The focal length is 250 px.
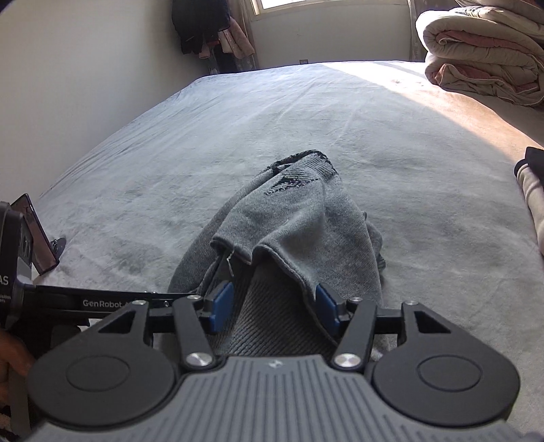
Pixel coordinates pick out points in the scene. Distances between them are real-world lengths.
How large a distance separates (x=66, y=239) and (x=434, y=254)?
0.644 metres

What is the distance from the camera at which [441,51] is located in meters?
0.509

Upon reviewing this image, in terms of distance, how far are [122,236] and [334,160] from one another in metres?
0.364

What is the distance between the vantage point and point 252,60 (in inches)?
83.31

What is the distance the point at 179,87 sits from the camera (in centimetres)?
202.9

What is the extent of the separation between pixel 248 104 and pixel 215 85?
25.51 inches

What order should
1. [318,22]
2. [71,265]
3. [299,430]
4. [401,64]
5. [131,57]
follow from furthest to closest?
1. [318,22]
2. [131,57]
3. [401,64]
4. [71,265]
5. [299,430]

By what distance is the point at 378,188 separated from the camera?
0.308 meters

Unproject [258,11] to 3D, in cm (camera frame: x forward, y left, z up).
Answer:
(181.0, 14.6, 208.7)

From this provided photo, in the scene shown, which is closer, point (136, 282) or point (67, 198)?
point (136, 282)

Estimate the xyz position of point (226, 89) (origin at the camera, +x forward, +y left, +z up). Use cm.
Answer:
(105.3, 22.0, 63.8)

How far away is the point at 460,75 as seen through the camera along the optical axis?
52.2cm

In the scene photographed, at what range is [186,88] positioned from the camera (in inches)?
55.17

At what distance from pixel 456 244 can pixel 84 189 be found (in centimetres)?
86.5

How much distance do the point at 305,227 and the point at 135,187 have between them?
1.485ft

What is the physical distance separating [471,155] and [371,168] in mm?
189

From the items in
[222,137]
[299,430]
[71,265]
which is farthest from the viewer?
[222,137]

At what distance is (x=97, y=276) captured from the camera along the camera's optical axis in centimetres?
30.4

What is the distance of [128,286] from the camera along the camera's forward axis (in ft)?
0.918

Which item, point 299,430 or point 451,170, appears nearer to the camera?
point 299,430

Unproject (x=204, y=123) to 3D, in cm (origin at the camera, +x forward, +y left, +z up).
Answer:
(68.8, 20.2, 30.0)

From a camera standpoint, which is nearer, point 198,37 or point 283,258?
point 283,258

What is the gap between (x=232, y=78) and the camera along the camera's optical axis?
1279 mm
